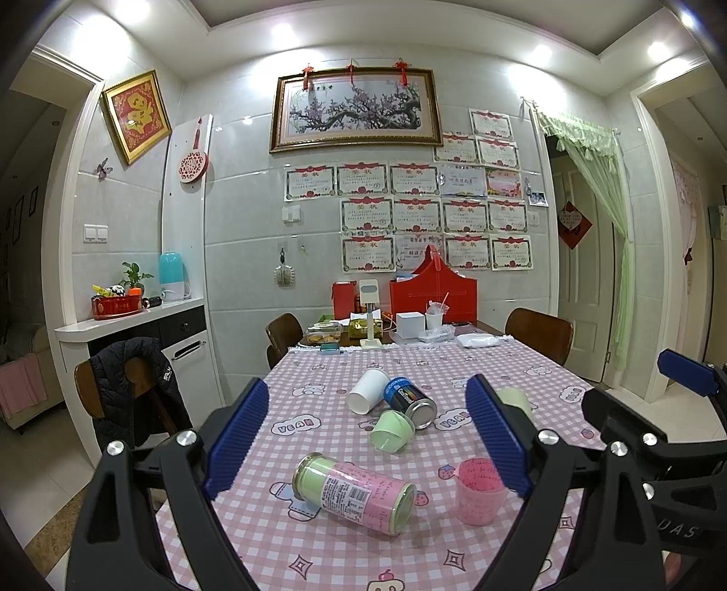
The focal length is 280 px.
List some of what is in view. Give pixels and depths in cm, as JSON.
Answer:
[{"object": "pink-labelled green-capped canister", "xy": [354, 493], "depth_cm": 24.2}]

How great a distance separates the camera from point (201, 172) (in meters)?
1.299

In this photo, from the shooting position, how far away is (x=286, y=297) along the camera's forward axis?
1466 millimetres

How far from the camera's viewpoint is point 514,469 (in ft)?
0.223

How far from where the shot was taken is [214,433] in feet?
0.245

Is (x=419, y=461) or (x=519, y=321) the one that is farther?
(x=519, y=321)

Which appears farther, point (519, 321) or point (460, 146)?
point (460, 146)

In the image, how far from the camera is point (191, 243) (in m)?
1.401

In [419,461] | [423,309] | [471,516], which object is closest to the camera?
[471,516]

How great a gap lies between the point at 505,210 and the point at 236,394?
1940mm

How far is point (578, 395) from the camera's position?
465 mm

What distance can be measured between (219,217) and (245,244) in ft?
0.817

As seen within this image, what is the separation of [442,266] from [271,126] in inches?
48.78

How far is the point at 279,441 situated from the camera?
425 mm

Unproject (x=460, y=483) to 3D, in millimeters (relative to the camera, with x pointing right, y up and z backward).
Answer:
(100, -188, -237)

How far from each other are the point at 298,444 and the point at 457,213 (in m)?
1.356

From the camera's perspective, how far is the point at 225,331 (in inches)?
58.95

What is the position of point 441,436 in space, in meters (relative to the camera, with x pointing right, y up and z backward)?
(0.130, -0.225, -0.428)
